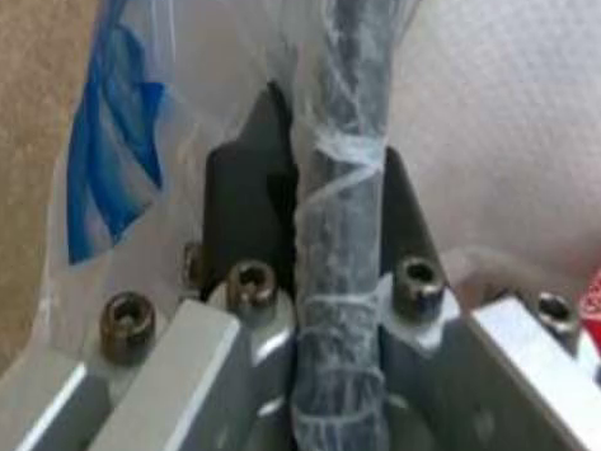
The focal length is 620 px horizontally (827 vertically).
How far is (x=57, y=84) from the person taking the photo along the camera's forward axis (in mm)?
438

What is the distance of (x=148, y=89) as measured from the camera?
166mm

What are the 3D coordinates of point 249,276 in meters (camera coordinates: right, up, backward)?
(-0.009, -0.006, -0.108)

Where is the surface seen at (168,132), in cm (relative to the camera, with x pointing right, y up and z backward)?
(-3.6, 1.9, -16.6)

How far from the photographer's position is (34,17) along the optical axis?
45.1 cm

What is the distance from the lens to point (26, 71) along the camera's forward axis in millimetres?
437

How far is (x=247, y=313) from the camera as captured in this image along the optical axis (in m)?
0.104

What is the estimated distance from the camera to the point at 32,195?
41.2 centimetres

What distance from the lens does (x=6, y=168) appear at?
41.3 centimetres

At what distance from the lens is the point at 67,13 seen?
1.500 feet

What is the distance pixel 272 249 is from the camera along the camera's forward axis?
0.113 m
